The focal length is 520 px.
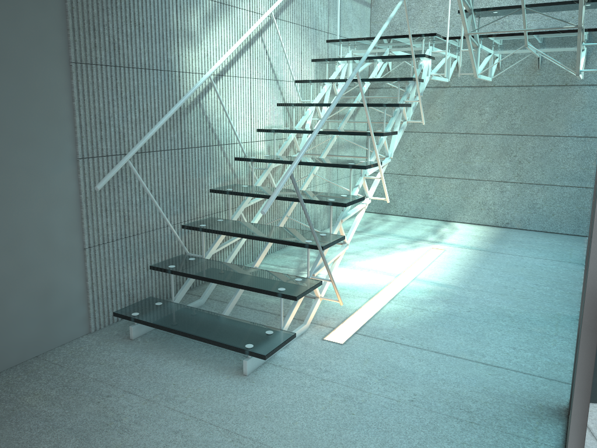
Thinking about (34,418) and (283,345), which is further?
(283,345)

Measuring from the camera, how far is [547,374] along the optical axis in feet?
6.72

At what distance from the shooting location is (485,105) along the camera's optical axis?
4450 mm

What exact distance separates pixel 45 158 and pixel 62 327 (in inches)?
29.1

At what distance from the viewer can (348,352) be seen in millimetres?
2219

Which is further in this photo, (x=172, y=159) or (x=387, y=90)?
(x=387, y=90)

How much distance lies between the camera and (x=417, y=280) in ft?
10.3

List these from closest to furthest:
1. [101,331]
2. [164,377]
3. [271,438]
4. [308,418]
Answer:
[271,438]
[308,418]
[164,377]
[101,331]

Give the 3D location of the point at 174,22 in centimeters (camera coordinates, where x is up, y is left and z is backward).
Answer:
(94, 64, -266)

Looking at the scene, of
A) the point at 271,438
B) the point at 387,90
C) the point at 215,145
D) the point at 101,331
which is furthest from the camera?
the point at 387,90

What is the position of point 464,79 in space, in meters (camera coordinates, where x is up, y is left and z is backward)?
(1.11, -1.45, -4.50)

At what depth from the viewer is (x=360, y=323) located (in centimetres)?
252

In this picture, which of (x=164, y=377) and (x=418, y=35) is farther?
(x=418, y=35)

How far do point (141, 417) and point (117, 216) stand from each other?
3.38 feet

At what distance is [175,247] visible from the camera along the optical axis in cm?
283

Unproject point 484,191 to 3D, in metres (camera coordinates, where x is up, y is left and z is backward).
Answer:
(0.13, -1.65, -4.57)

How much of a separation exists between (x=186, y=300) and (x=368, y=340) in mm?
1036

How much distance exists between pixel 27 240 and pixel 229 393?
1.02 metres

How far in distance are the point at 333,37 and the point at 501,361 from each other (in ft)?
9.66

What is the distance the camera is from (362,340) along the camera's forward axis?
2.34m

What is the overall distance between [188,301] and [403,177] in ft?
9.12

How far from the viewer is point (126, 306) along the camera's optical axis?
256 centimetres

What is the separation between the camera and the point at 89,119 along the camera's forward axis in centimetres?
228
